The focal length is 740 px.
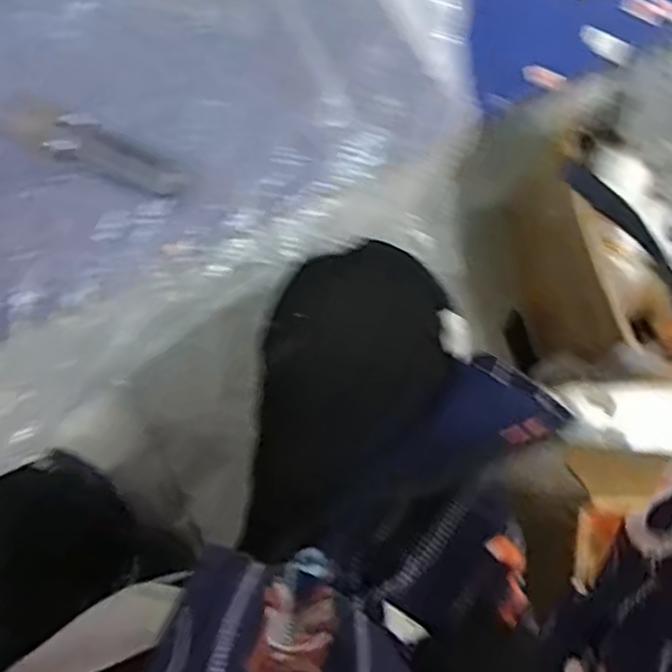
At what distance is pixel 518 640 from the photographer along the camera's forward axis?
1.486 feet

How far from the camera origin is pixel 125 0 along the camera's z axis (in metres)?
0.372

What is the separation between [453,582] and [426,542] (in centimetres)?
2.6

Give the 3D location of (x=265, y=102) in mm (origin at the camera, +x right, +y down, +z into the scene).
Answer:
(-37, -123, 370)

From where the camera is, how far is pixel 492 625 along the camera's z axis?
1.476 ft

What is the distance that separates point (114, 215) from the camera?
35.6 cm

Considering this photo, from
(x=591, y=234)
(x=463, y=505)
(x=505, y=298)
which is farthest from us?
(x=505, y=298)

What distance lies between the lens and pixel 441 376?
0.509 metres

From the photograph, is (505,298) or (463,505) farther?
(505,298)

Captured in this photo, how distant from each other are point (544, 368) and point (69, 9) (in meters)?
0.642

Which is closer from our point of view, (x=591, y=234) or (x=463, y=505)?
(x=463, y=505)

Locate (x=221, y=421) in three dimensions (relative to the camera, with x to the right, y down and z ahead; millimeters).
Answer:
(-104, 71, 710)

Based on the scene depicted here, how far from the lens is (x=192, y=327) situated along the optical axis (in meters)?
0.363

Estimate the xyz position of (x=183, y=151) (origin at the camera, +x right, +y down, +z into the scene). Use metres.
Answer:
(-0.077, -0.095, 0.364)

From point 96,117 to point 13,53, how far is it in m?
0.057

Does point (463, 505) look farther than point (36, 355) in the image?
Yes

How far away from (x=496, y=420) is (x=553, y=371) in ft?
1.225

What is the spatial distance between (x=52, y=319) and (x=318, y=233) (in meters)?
0.131

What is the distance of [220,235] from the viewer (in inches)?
14.16

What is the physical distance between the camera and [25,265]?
13.84 inches

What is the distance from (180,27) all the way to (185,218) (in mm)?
106

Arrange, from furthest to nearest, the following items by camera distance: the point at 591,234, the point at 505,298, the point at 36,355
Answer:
the point at 505,298 > the point at 591,234 > the point at 36,355

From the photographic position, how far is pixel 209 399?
69.7cm
